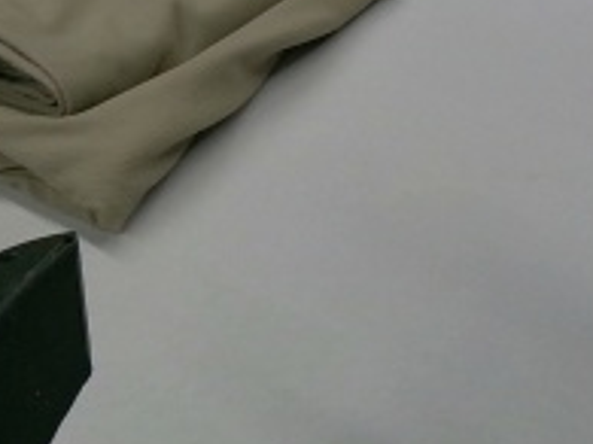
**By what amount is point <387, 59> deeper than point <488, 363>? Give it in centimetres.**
It's 9.1 cm deeper.

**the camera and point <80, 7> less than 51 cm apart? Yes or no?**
yes

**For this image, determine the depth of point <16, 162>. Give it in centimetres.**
Roughly 19.5 cm.

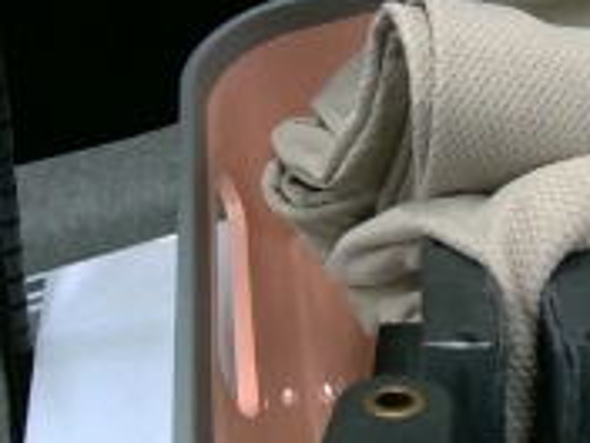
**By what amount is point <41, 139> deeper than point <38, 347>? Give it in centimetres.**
It's 110.4 cm deeper.

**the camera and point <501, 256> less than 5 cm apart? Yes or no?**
no

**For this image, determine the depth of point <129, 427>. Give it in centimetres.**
Roughly 26.8 cm.

